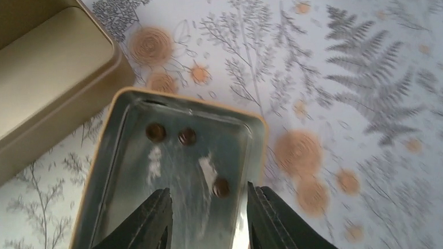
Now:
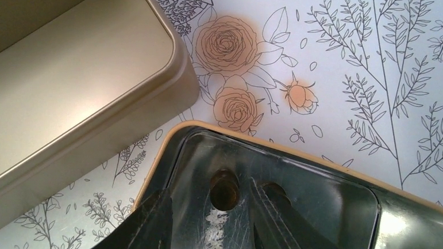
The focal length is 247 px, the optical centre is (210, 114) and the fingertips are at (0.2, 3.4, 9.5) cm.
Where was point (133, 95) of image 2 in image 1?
[84, 81]
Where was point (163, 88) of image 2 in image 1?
[106, 73]
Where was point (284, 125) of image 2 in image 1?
[192, 93]
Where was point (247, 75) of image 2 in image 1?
[166, 64]
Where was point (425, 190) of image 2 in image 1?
[276, 121]
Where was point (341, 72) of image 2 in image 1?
[223, 58]
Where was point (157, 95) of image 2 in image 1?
[102, 79]
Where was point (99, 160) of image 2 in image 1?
[68, 130]
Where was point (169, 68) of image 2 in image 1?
[109, 61]
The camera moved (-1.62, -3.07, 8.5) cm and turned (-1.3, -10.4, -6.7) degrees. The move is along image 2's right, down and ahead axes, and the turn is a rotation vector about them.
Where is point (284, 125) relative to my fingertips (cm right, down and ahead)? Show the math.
Same point in image 1: (192, 93)
Lens distortion: small
Corrected for the turn = (192, 93) rotated by (1.3, 10.4, 6.7) degrees = (240, 88)
Shift in x = 240 - 284 = -44 px
Pixels from centre = 240 - 210 = 30 px
Depth = (focal length · move right - pixels from centre · move ahead) / shift = (247 · (-1.62) - 30 · 8.5) / (-44) = (-400.14 - 255) / (-44) = -655.14 / (-44) = 14.9 cm
Right of the camera = (x - centre x) · depth / focal length = (284 - 210) · 14.9 / 247 = 4.5 cm
Down from the camera = (y - centre y) · depth / focal length = (125 - 114) · 14.9 / 247 = 0.7 cm
From the fingertips = (right, down, depth) - fingertips = (4.5, 0.7, 14.9) - (0.2, 3.4, 9.5) = (4.3, -2.7, 5.4) cm
If I closed now, would that point be between the fingertips? no
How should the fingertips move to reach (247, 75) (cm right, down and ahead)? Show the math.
Same point in image 1: (166, 64)
Lens distortion: small
Corrected for the turn = (166, 64) rotated by (1.3, 10.4, 6.7) degrees = (217, 57)
Shift in x = 217 - 247 = -30 px
Pixels from centre = 217 - 210 = 7 px
Depth = (focal length · move right - pixels from centre · move ahead) / shift = (247 · (-1.62) - 7 · 8.5) / (-30) = (-400.14 - 59.5) / (-30) = -459.64 / (-30) = 15.3 cm
Right of the camera = (x - centre x) · depth / focal length = (247 - 210) · 15.3 / 247 = 2.3 cm
Down from the camera = (y - centre y) · depth / focal length = (75 - 114) · 15.3 / 247 = -2.4 cm
From the fingertips = (right, down, depth) - fingertips = (2.3, -2.4, 15.3) - (0.2, 3.4, 9.5) = (2.1, -5.8, 5.8) cm
If I closed now, would that point be between the fingertips? no
